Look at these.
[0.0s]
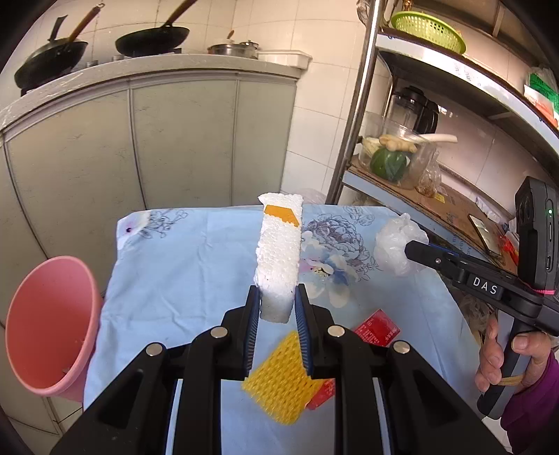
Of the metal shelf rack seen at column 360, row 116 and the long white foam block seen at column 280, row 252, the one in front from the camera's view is the long white foam block.
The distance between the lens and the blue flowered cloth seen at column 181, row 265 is 26.3 cm.
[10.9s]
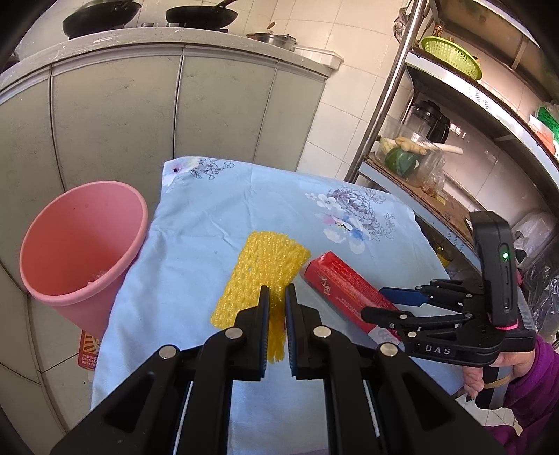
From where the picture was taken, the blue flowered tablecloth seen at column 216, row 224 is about 27.8 cm away.
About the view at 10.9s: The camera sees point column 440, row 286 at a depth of 18.8 cm.
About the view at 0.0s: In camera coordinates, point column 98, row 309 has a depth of 17.9 cm.
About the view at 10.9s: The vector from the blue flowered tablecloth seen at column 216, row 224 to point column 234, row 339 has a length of 22.1 cm.
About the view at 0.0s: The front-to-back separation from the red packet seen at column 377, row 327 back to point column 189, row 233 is 9.6 cm.
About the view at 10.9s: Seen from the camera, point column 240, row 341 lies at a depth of 7.5 cm.
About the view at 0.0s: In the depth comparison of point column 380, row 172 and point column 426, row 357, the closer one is point column 426, row 357.
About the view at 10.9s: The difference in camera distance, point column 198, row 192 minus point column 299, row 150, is -83.9 cm.
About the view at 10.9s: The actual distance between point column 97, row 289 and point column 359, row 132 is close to 111.5 cm.
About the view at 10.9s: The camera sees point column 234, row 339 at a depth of 7.5 cm.
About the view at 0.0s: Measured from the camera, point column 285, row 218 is 15.1 cm away.
